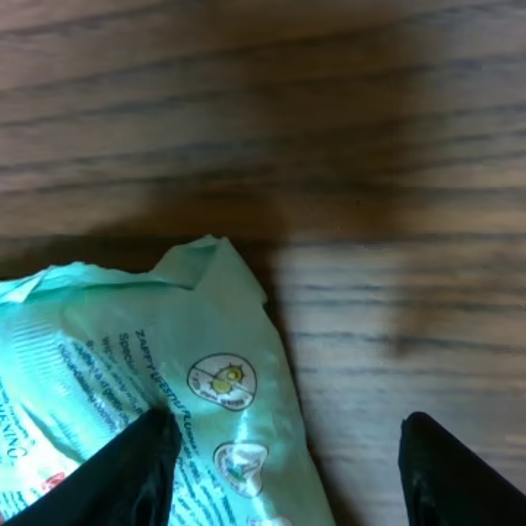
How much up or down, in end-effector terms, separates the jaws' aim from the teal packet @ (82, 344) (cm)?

Approximately 2.0 cm up.

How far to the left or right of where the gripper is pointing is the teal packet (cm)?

From here, 3.9 cm left.

